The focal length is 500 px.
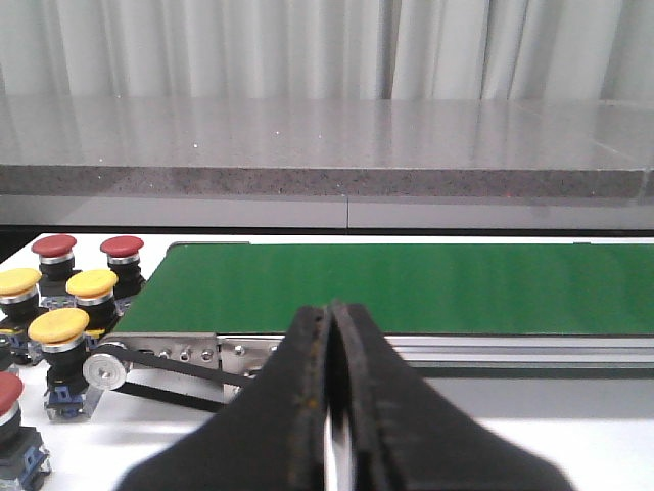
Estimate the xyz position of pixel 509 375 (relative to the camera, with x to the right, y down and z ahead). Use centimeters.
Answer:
(14.8, 12.4, 41.0)

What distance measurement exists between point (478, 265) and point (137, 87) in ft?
2.852

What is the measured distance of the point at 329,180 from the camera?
0.653 metres

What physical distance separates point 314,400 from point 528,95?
108.2 cm

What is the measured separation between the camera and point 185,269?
439 mm

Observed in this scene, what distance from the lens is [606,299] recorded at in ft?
1.268

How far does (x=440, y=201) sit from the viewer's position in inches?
26.31

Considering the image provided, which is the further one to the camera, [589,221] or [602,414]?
[589,221]

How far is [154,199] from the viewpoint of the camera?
2.202ft

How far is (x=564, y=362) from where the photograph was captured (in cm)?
35.4

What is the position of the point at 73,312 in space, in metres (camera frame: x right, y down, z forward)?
(-0.184, 0.065, 0.364)

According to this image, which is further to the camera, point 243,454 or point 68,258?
point 68,258

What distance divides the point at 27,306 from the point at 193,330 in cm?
16.5

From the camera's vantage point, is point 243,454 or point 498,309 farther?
point 498,309

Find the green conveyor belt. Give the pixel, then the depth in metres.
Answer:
(409,287), 0.406 metres

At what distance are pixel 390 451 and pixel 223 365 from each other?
30.5 centimetres

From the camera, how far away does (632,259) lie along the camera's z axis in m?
0.450

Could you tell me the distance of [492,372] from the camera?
1.357 feet
